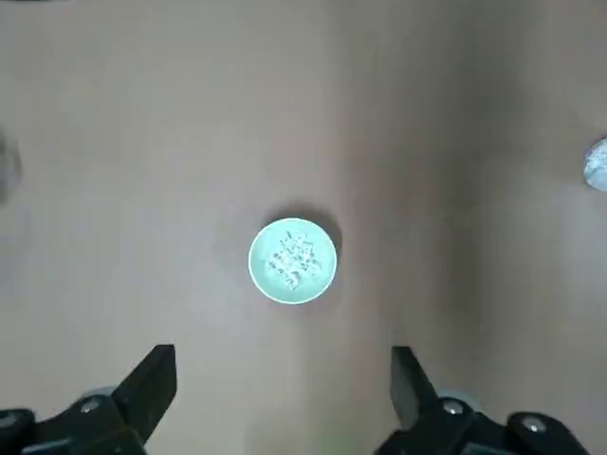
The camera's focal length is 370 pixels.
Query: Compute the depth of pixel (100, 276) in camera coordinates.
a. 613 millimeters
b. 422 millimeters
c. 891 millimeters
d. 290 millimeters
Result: a.
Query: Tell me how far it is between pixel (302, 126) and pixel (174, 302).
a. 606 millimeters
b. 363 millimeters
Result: b.
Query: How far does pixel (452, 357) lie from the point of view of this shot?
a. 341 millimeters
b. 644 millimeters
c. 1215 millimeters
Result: b.
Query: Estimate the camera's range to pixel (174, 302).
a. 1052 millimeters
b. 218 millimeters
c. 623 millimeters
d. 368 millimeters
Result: c.
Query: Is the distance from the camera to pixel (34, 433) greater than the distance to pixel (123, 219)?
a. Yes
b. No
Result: b.
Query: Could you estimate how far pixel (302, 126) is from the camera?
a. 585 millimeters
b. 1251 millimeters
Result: a.
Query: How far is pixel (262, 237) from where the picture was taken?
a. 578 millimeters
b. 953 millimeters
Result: a.
